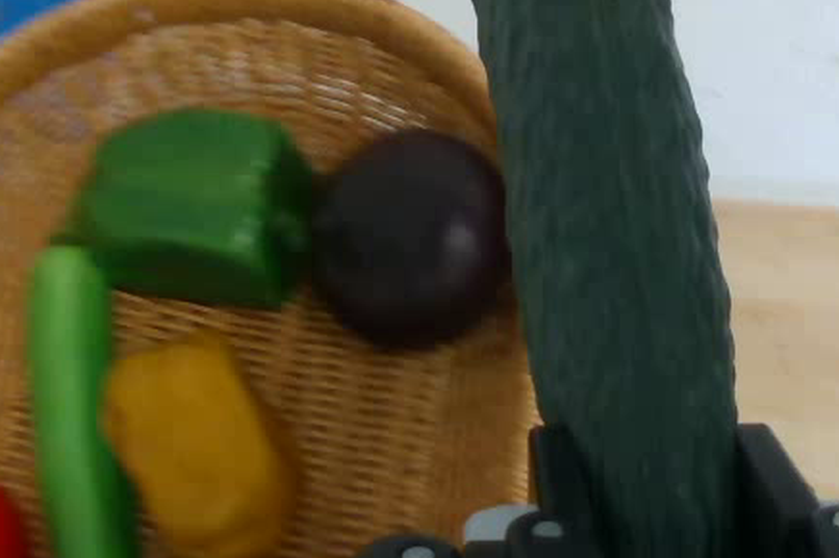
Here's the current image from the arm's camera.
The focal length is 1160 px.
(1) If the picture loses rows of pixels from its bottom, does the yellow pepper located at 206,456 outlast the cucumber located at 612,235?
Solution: no
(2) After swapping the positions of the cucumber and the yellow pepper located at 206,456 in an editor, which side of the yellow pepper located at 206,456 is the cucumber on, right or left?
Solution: left
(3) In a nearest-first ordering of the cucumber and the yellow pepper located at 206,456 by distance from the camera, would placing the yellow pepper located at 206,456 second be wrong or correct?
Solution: correct
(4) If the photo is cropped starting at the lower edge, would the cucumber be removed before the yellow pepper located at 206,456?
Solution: no
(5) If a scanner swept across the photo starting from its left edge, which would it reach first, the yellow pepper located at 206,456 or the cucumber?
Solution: the yellow pepper
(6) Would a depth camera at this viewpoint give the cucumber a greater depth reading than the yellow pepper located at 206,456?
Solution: no
